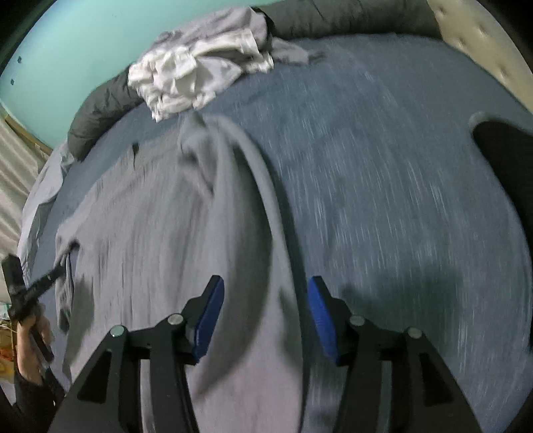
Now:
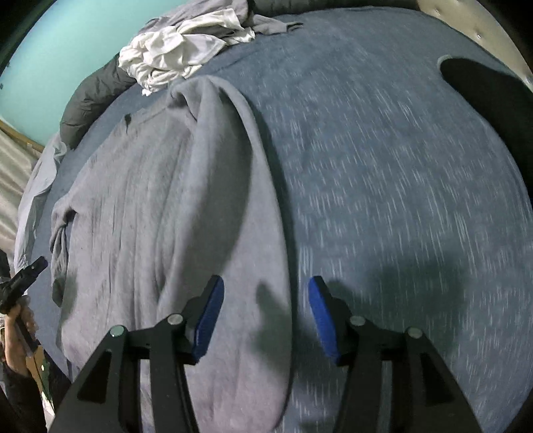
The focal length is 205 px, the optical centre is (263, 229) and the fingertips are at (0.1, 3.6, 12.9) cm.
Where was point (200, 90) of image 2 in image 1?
[215, 151]
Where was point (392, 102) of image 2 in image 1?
[422, 180]
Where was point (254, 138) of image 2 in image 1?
[273, 216]
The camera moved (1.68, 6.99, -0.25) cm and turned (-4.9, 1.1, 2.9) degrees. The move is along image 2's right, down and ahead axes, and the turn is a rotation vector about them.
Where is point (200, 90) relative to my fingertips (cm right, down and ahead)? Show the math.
Match in image 1: (215, 151)
Lens distortion: too large to triangulate
Estimated depth: about 19.3 cm
Right of the camera: about -7.4 cm
Down from the camera: about -16.4 cm
From the fingertips = (right, down, depth) - fingertips = (-7.4, -16.4, 19.3) - (0.1, 3.6, 12.9) = (-7.5, -20.0, 6.4) cm
Would the fingertips close on that exact spot? no
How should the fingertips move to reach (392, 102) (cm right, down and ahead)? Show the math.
Match in image 1: (422, 180)
Lens distortion: too large to triangulate
Estimated depth: about 16.2 cm
Right of the camera: about 14.4 cm
Down from the camera: about -14.1 cm
From the fingertips = (right, down, depth) - fingertips = (14.4, -14.1, 16.2) - (0.1, 3.6, 12.9) = (14.3, -17.7, 3.3) cm
Would the fingertips close on that exact spot? no
